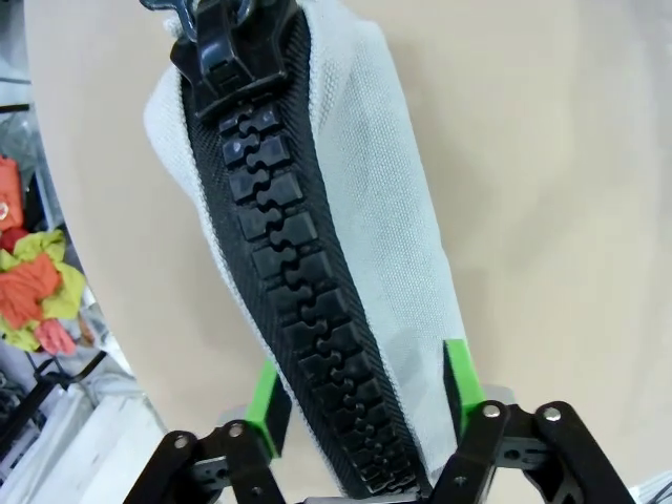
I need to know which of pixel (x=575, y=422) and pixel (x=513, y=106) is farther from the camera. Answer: Pixel (x=513, y=106), it's more distant.
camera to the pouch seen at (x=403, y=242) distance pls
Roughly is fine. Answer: 131 mm or so.
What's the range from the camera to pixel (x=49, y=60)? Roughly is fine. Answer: Roughly 143 mm from the viewpoint.
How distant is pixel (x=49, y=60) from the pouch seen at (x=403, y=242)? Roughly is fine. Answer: approx 206 mm
